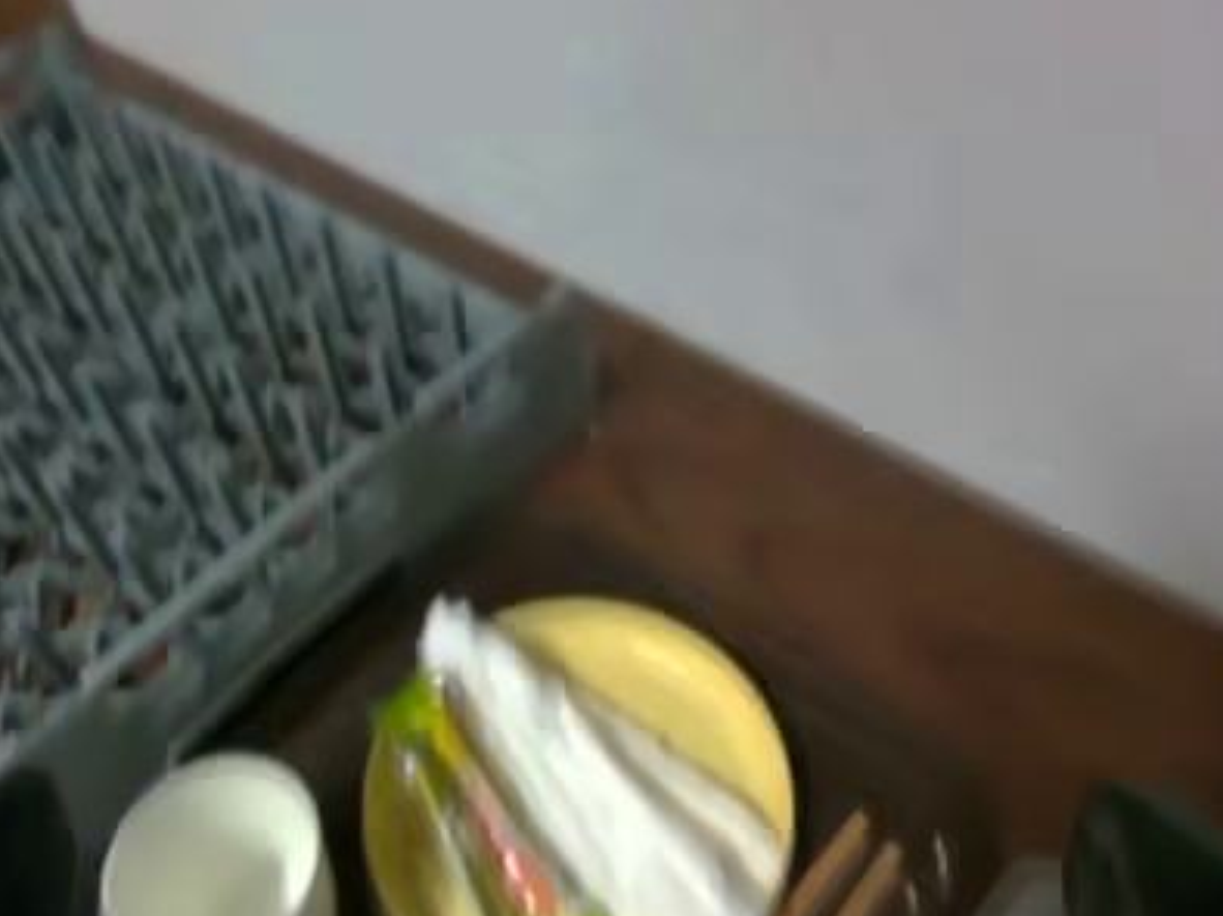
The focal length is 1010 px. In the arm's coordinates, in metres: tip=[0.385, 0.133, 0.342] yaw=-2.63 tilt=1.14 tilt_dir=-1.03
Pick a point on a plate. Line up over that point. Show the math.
Plate: at (659, 700)
Going straight down, the gripper lands: below the image
Gap right in the image: about 0.028 m
Gap up in the image: about 0.202 m
Image right, in the arm's axes = (cos(yaw), sin(yaw)) = (cos(-2.63), sin(-2.63)) = (-0.872, -0.490)
Image up, in the arm's axes = (-sin(yaw), cos(yaw)) = (0.490, -0.872)
Move = gap right * image right + gap up * image up = 0.028 * (-0.872, -0.490) + 0.202 * (0.490, -0.872) = (0.075, -0.190) m
New position = tip + move = (0.385, 0.133) + (0.075, -0.190) = (0.460, -0.057) m
Distance to move = sqrt(0.075^2 + (-0.190)^2) = 0.204 m
Lined up already (within 0.02 m)? 0.204 >= 0.02, so no
